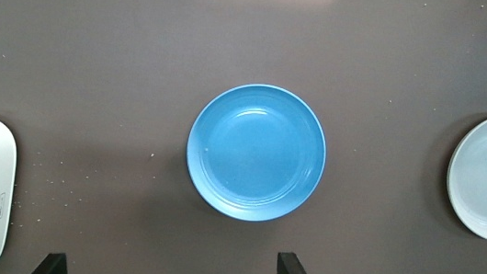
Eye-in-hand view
Input: Does the blue plate at <257, 143> stretch wider than 10 centimetres?
A) No
B) Yes
Output: B
